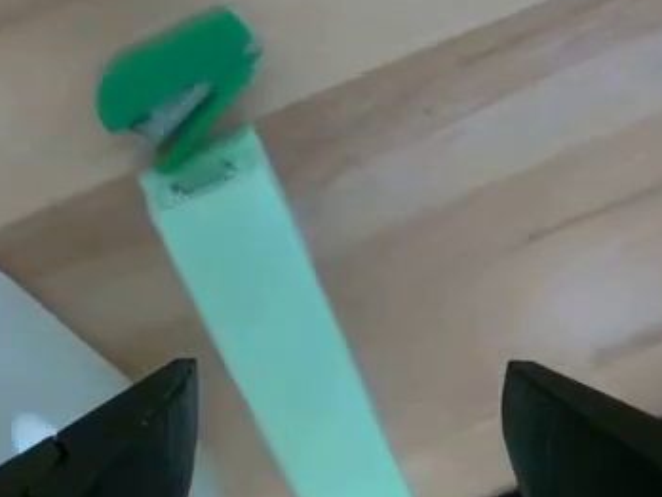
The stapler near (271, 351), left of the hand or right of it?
left
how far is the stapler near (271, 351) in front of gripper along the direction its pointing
roughly 3.3 cm
